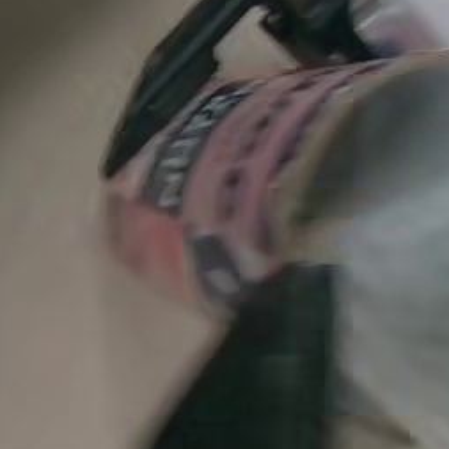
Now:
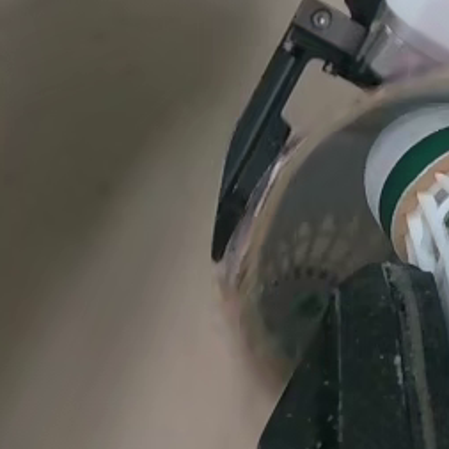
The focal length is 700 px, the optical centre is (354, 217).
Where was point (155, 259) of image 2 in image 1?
[35, 169]
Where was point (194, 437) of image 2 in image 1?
[52, 359]
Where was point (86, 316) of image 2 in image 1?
out of view
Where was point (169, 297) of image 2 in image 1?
[45, 210]
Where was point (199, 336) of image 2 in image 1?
[71, 257]
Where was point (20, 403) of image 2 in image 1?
out of view
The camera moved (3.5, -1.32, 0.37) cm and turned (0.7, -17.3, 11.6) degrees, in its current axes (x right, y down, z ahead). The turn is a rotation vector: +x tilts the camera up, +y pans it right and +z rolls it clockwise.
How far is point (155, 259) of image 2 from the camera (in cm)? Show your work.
Same point in image 1: (35, 169)
Lens distortion: small
Corrected for the turn = (35, 169) rotated by (-0.7, 17.3, -11.6) degrees = (262, 221)
Disparity in x = 262 - 155 = 107 px
Pixels from centre = 262 - 354 = -92 px
Depth = (focal length · move right - pixels from centre · move ahead) / disparity = (700 · 3.5 - (-92) · 0.37) / 107 = (2450 - (-34.04)) / 107 = 2484.04 / 107 = 23.2 cm
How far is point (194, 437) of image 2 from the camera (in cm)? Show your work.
Same point in image 1: (52, 359)
Lens distortion: small
Corrected for the turn = (52, 359) rotated by (-0.7, 17.3, -11.6) degrees = (310, 391)
Disparity in x = 310 - 194 = 116 px
Pixels from centre = 310 - 354 = -44 px
Depth = (focal length · move right - pixels from centre · move ahead) / disparity = (700 · 3.5 - (-44) · 0.37) / 116 = (2450 - (-16.28)) / 116 = 2466.28 / 116 = 21.3 cm
